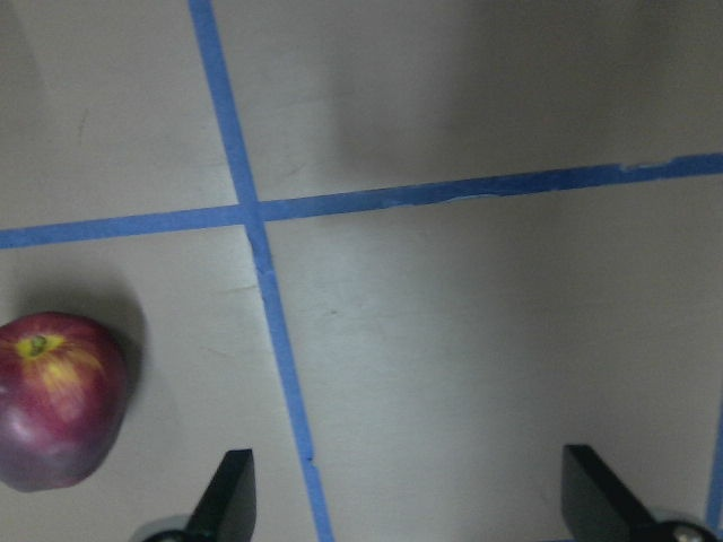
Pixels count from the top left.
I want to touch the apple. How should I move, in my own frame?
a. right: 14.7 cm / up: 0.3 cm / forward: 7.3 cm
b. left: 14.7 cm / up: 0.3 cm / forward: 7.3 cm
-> b
